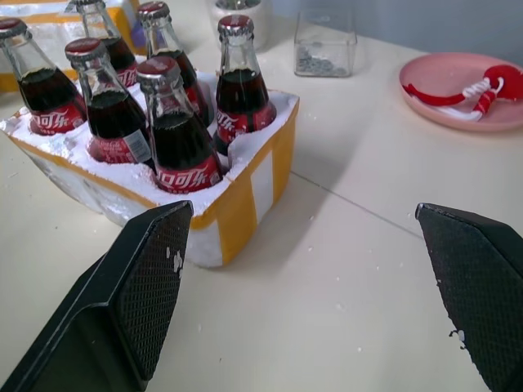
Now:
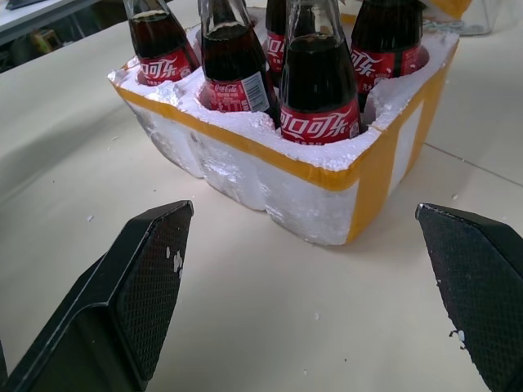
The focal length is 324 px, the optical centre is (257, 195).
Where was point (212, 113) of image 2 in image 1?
[100, 165]
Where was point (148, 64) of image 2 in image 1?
[39, 116]
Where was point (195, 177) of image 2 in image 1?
[96, 212]
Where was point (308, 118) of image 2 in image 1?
[174, 174]
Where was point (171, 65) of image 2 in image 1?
[62, 117]
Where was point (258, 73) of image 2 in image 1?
[138, 130]
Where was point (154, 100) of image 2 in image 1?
[46, 151]
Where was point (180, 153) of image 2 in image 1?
[78, 193]
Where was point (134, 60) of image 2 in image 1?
[26, 108]
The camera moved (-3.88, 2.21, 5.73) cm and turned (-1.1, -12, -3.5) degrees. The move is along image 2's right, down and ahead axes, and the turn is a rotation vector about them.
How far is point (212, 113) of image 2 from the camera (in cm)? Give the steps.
Match in image 1: (100, 165)
Lens distortion: small
Corrected for the turn = (100, 165) rotated by (1.1, 12, 3.5) degrees = (179, 154)
Parallax in y = 154 - 113 = 41 px
Pixels from centre = 154 - 195 = -41 px
Depth = (focal length * move down - pixels from centre * move ahead) / parallax = (324 * 2.21 - (-41) * 5.73) / 41 = (716.04 - (-234.93)) / 41 = 950.97 / 41 = 23.2 cm
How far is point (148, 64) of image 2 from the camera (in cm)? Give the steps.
Match in image 1: (39, 116)
Lens distortion: small
Corrected for the turn = (39, 116) rotated by (1.1, 12, 3.5) degrees = (130, 108)
Parallax in y = 108 - 64 = 44 px
Pixels from centre = 108 - 195 = -87 px
Depth = (focal length * move down - pixels from centre * move ahead) / parallax = (324 * 2.21 - (-87) * 5.73) / 44 = (716.04 - (-498.51)) / 44 = 1214.55 / 44 = 27.6 cm
